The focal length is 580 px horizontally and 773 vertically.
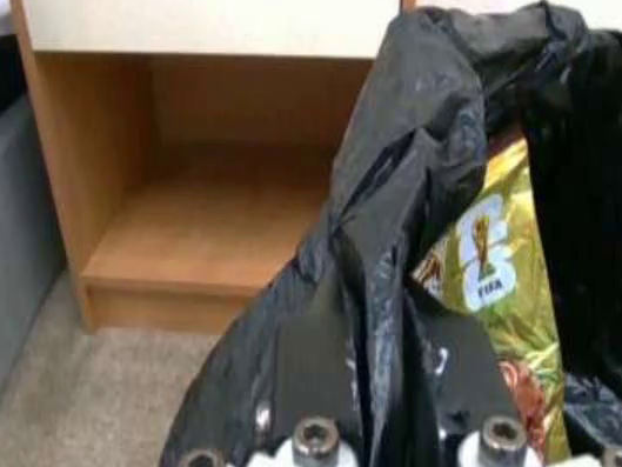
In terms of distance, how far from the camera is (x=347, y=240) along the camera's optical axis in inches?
5.08

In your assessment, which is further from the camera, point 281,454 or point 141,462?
point 141,462

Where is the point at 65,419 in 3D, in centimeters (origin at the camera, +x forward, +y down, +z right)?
(62.2, 15.4, -27.1)

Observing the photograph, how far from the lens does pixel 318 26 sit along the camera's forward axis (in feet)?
1.797

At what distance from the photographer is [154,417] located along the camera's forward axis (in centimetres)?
62.2

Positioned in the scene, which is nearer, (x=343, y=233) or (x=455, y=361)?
(x=455, y=361)

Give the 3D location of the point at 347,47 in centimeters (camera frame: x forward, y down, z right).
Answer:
(55.2, -12.9, 3.4)

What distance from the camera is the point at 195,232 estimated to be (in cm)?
75.7

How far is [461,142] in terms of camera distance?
14.3cm

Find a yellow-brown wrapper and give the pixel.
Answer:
[496, 272]

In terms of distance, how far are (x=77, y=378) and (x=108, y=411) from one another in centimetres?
6.5

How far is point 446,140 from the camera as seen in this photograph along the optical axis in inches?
5.65

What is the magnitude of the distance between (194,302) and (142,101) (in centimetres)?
29.5

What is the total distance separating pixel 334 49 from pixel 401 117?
1.376ft

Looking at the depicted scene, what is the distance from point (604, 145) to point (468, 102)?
8.3 cm

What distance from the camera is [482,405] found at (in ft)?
0.326

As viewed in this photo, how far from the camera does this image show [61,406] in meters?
0.633

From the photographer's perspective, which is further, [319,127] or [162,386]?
[319,127]
